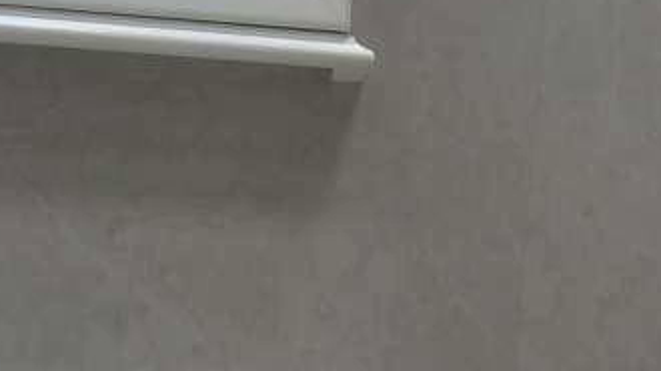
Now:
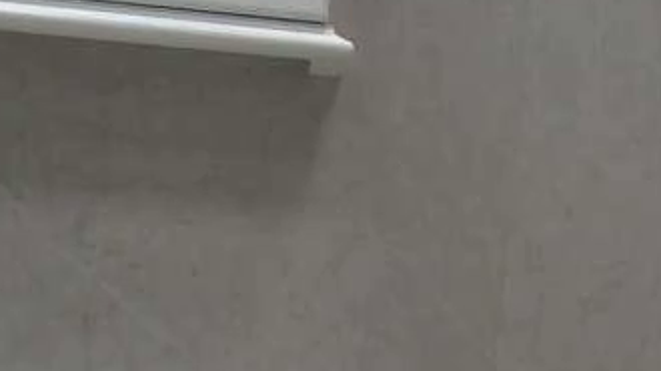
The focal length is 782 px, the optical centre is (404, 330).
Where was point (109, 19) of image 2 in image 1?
[139, 32]
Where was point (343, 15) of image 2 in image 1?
[363, 21]
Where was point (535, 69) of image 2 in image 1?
[553, 72]
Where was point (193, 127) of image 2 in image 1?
[220, 133]
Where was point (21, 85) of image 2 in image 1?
[54, 95]
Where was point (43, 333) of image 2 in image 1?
[77, 335]
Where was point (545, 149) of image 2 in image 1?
[564, 150]
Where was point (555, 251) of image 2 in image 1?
[574, 250]
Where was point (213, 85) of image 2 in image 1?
[239, 92]
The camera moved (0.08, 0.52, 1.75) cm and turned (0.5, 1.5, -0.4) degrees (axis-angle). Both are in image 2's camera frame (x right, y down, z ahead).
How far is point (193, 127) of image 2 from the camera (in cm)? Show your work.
Match in image 1: (220, 133)
Lens distortion: small
Without the rotation = (220, 133) rotated by (-0.5, -1.5, 0.4) degrees = (200, 138)
Shift in y = 138 - 127 = 11 px
Pixels from centre = 138 - 330 = -192 px
Depth = (focal length * move down - pixels from centre * move ahead) / shift = (782 * 0.52 - (-192) * 1.75) / 11 = (406.64 - (-336)) / 11 = 742.64 / 11 = 67.5 cm
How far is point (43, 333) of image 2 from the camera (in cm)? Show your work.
Match in image 1: (77, 335)
Lens distortion: small
Without the rotation = (77, 335) rotated by (-0.5, -1.5, 0.4) degrees = (53, 340)
Shift in x = 53 - 43 = 10 px
Pixels from centre = 53 - 404 = -351 px
Depth = (focal length * move right - pixels from centre * move ahead) / shift = (782 * 0.08 - (-351) * 1.75) / 10 = (62.56 - (-614.25)) / 10 = 676.81 / 10 = 67.7 cm
